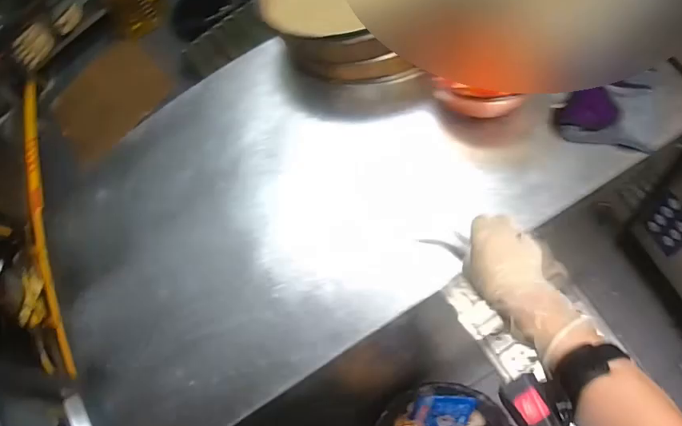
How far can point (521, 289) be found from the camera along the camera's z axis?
0.408 metres

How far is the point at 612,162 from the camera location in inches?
21.95

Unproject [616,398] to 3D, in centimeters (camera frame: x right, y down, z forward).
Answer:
(18.7, 13.0, 28.5)

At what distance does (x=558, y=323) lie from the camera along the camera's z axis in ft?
1.200

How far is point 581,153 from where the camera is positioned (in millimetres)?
571

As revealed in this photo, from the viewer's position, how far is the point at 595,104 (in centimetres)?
57.6

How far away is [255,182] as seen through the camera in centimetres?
66.9

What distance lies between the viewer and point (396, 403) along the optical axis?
1008 mm

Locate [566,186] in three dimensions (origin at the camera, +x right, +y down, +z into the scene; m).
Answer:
(0.277, -0.037, 0.565)

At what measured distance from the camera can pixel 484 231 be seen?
0.481 meters

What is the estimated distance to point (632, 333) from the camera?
1118 mm
